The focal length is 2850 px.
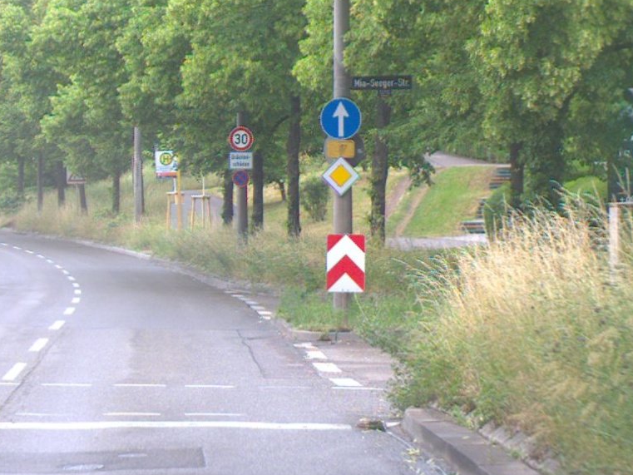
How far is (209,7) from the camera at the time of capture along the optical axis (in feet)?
194

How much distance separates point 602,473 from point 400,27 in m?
23.3

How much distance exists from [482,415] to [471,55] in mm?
21368

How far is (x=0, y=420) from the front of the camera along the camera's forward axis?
23.2m

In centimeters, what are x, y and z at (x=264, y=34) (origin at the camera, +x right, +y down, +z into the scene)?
(-108, -419, 5925)

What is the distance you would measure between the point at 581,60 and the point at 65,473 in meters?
18.9

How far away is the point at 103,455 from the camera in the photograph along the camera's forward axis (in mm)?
19959

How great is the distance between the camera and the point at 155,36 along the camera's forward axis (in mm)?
68664

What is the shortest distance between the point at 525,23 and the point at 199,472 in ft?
60.5

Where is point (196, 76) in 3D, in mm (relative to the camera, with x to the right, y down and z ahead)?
(-2803, -3736, 66627)

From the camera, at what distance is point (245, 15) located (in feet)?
193

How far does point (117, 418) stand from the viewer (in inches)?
928

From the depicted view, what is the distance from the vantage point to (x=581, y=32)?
36284mm

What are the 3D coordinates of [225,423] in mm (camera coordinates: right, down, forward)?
(-745, 1508, 23356)

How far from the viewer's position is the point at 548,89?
36431 mm

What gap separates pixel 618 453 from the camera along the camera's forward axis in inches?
566
